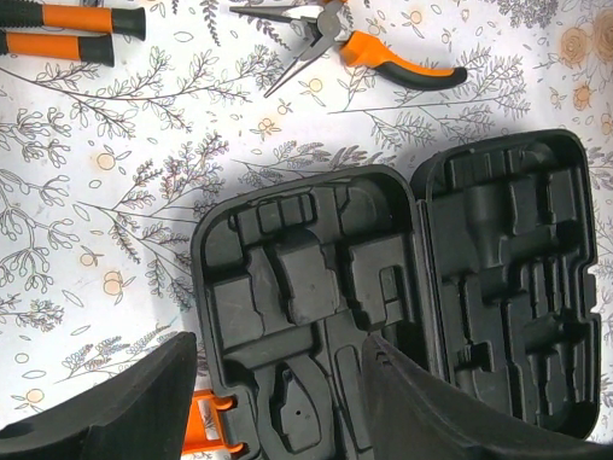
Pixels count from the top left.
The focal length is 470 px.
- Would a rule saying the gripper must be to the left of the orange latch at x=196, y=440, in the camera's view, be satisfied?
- no
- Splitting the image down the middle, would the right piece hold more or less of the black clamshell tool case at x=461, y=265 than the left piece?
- more
